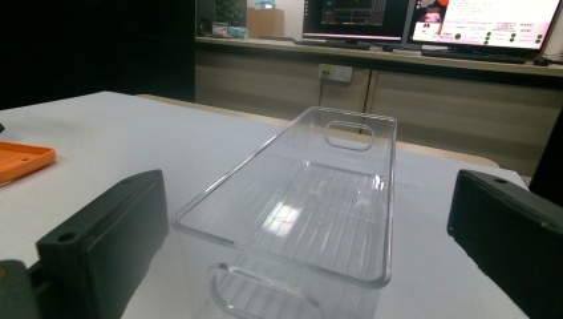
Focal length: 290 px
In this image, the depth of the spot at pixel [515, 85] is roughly 1.165 meters.
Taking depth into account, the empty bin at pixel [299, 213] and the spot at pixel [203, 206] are 0.133 meters apart.
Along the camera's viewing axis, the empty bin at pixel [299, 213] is 0.273 meters out.
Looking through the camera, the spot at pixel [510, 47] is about 1.418 meters away.
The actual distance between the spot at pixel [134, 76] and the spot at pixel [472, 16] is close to 1.749 meters.
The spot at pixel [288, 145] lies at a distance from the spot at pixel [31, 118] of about 0.460 meters.
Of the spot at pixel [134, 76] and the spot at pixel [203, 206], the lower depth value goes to the spot at pixel [203, 206].
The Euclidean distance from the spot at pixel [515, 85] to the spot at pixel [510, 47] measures 0.403 meters.
